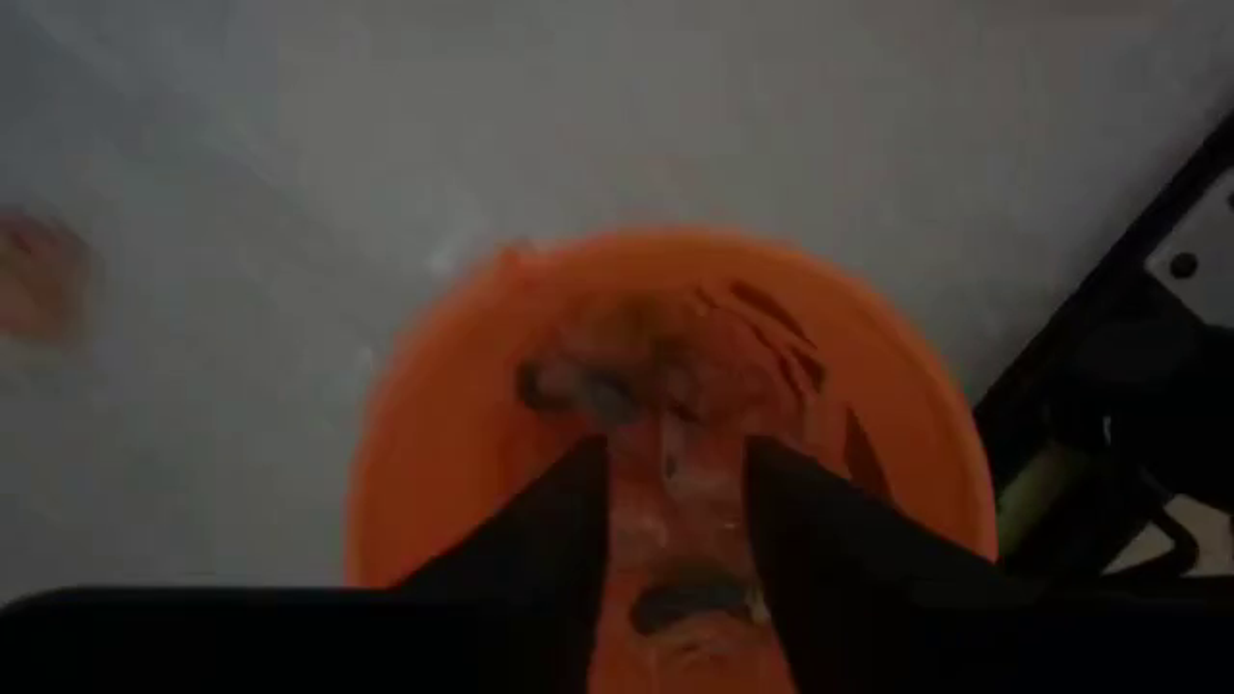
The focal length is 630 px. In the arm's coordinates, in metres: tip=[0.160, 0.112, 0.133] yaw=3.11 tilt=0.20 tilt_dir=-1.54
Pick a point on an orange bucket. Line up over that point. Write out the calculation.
Orange bucket: at (880, 446)
Going straight down, the gripper lands at: (653, 340)
Error right in the image ~ 0.062 m
Error up in the image ~ -0.019 m
Image right, in the arm's axes = (cos(yaw), sin(yaw)) = (cos(3.11), sin(3.11)) = (-1.000, 0.032)
Image up, in the arm's axes = (-sin(yaw), cos(yaw)) = (-0.032, -1.000)
Move = error right * image right + error up * image up = 0.062 * (-1.000, 0.032) + (-0.019) * (-0.032, -1.000) = (-0.061, 0.021) m
Target = tip + move = (0.160, 0.112) + (-0.061, 0.021) = (0.099, 0.133) m
Length of the move = sqrt((-0.061)**2 + 0.021**2) = 0.065 m
Lined up to begin with (within 0.02 m)? 0.065 >= 0.02, so no
